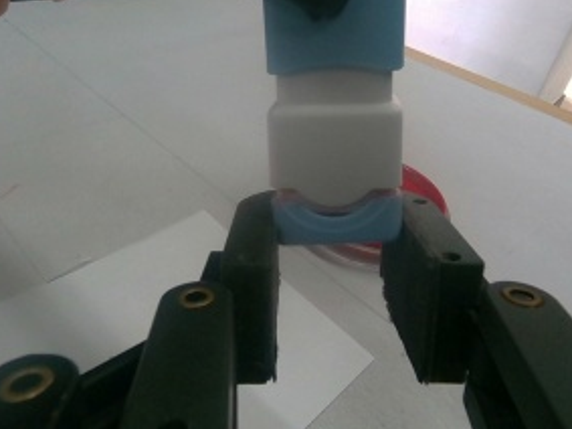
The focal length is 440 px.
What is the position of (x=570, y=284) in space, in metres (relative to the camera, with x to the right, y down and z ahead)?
(0.137, 0.034, 0.209)

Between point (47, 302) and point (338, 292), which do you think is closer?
point (47, 302)

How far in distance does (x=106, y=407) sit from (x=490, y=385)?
2.19 inches

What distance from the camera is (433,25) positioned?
5.111ft

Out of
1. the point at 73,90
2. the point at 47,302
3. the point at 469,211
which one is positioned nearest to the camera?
the point at 47,302

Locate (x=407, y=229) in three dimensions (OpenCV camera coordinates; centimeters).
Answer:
(2.2, 0.3, 8.1)

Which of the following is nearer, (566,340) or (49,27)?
(566,340)

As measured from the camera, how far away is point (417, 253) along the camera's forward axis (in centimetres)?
7.6

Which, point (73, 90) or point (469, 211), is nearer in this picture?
point (469, 211)

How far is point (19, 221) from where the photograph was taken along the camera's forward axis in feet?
0.632

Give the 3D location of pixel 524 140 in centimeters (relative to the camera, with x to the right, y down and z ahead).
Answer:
(17.9, -5.5, 32.3)

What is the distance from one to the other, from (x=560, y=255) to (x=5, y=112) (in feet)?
1.051

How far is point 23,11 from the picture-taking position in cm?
38.3

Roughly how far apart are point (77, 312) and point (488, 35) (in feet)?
5.431

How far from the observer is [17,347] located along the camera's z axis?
0.149m

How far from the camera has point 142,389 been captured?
5.0 cm

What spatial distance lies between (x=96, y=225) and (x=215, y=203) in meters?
0.056

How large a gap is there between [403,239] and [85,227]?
15.8 centimetres

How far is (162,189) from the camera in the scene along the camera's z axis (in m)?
0.224

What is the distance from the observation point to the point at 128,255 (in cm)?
18.6

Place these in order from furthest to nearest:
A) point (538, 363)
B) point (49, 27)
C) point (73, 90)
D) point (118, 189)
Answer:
point (49, 27)
point (73, 90)
point (118, 189)
point (538, 363)

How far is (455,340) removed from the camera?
0.073m

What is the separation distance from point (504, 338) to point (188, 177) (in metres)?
0.195
